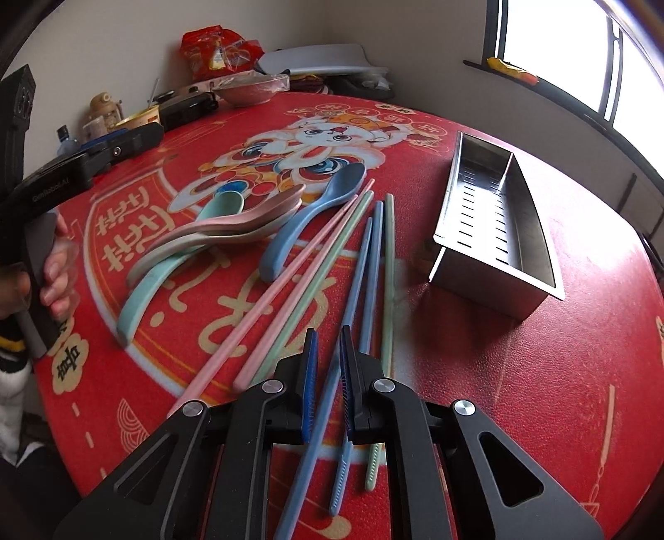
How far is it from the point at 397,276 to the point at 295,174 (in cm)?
16.6

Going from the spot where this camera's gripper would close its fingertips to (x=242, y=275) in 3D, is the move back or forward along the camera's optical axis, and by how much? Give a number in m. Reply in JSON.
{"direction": "forward", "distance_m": 0.042}

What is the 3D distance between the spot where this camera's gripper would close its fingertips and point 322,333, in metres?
0.016

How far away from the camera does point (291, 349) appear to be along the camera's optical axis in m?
0.137

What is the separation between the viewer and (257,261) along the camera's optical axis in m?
0.180

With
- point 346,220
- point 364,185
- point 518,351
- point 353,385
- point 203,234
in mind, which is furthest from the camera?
point 364,185

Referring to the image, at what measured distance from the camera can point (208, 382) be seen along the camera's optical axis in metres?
0.121

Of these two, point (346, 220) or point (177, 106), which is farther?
point (177, 106)

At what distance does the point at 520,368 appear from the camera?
121 millimetres

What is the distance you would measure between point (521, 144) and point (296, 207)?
1284mm

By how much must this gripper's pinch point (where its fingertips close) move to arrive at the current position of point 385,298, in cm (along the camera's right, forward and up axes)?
(3.5, 2.7, 2.3)

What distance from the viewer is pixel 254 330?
14.4 centimetres

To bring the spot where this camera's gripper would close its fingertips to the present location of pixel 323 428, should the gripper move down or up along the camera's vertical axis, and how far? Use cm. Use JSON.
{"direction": "down", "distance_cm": 3.7}

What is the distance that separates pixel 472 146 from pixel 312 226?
0.283 meters

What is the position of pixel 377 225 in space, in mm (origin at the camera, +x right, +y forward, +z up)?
(40, 197, 41)

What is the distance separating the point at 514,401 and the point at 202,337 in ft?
0.635

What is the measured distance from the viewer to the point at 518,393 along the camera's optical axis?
0.111 m

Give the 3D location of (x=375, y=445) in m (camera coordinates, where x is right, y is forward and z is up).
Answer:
(0.023, 0.100, -0.079)

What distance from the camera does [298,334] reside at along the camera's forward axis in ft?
0.470

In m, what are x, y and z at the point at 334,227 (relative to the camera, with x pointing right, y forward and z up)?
(0.006, 0.200, 0.039)

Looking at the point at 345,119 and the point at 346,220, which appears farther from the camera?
the point at 345,119

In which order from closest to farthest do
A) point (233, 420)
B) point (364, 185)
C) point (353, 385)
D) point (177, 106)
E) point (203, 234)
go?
point (233, 420), point (353, 385), point (203, 234), point (364, 185), point (177, 106)

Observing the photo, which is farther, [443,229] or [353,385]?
[443,229]

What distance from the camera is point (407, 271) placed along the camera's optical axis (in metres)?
0.173

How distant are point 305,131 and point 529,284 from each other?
37.0 centimetres

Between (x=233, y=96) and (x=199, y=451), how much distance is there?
0.674 metres

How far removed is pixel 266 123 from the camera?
401 mm
